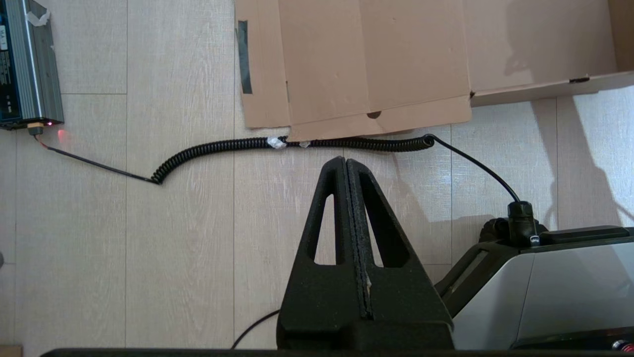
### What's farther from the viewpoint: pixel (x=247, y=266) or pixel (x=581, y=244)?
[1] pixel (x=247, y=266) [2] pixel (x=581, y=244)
[1]

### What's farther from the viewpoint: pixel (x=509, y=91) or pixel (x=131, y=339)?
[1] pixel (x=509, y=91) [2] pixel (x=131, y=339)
[2]

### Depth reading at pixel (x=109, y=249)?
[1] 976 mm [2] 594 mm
[2]

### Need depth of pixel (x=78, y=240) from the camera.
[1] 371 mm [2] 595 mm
[2]

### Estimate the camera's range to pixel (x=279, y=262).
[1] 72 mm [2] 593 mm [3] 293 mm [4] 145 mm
[2]

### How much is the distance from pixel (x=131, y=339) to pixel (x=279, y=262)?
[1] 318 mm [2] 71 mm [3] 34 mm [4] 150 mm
[1]

